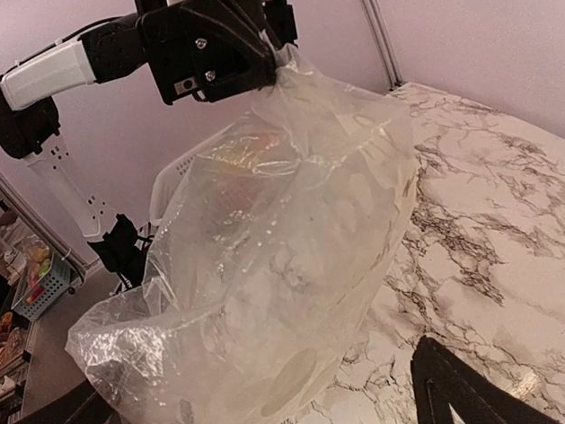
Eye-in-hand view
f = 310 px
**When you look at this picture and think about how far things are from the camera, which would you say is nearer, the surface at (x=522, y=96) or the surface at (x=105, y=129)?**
The surface at (x=522, y=96).

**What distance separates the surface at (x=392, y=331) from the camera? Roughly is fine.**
31 cm.

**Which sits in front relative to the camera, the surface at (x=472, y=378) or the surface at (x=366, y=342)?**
The surface at (x=472, y=378).

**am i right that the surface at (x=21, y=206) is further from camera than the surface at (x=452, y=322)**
Yep.

